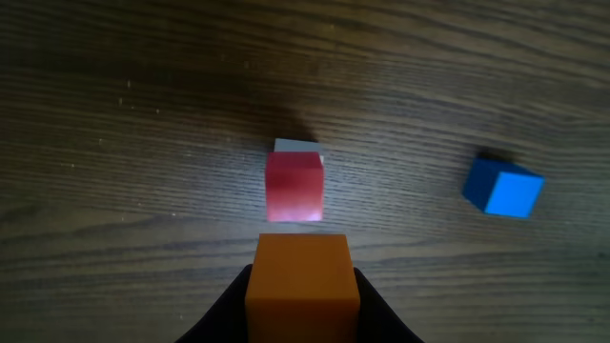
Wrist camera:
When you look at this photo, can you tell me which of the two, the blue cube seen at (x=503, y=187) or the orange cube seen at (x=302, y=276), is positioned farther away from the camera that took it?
the blue cube
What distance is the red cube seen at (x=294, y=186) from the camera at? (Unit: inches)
~5.3 inches
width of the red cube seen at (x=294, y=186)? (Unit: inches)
~1.0 inches
